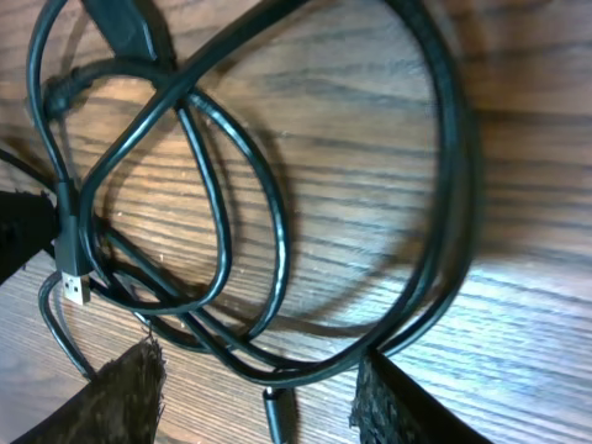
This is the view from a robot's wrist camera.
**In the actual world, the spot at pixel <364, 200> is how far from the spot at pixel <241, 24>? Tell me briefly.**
That's roughly 5.5 centimeters.

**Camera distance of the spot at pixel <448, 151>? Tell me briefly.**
9.6 centimeters.

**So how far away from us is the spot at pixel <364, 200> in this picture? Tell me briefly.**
It's about 10.9 centimeters away.

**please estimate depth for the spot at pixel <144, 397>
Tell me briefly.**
I'd say 7.7 centimeters.

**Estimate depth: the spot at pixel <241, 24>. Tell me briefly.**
Estimated at 9.8 centimeters.

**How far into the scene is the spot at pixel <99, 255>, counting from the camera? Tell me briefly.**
Around 15.1 centimeters.

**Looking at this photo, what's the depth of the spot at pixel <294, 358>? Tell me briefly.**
Depth: 14.3 centimeters.

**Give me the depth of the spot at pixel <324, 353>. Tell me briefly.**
About 13.7 centimeters.

